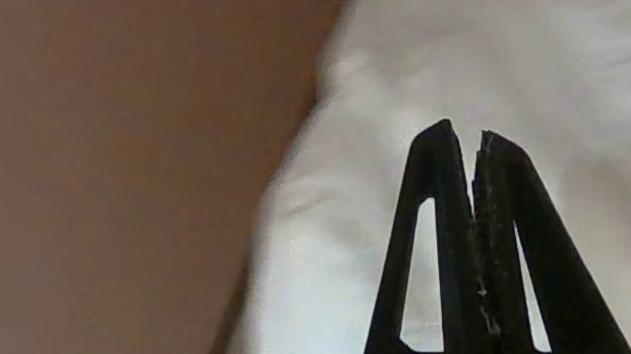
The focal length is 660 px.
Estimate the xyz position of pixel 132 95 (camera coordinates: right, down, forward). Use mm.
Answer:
(-348, -158, 1351)

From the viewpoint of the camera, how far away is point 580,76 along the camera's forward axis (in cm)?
59.8

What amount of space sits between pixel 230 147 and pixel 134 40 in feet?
1.004

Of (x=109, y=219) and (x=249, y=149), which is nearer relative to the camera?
(x=109, y=219)

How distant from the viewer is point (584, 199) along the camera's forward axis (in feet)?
1.750

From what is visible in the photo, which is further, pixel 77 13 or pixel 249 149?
pixel 249 149

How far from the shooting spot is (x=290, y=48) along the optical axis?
1.639 meters

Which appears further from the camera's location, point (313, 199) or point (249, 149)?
point (249, 149)

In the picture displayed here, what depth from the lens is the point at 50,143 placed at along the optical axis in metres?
1.243

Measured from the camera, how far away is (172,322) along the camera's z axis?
1428 millimetres

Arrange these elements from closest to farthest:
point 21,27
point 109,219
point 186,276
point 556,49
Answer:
point 556,49 → point 21,27 → point 109,219 → point 186,276

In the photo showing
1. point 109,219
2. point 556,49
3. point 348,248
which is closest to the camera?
point 348,248

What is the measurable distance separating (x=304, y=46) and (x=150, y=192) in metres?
0.548

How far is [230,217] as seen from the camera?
5.012ft

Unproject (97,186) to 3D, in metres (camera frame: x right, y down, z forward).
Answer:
(-0.400, 0.018, 1.305)

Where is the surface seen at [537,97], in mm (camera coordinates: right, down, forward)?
(213, -77, 610)

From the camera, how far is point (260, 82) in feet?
5.161

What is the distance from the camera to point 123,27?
4.376 feet

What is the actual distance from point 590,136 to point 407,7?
0.318m

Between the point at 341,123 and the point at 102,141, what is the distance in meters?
0.770

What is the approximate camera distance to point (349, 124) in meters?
0.659

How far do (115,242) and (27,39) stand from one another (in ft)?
1.305

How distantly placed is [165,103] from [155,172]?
0.142m
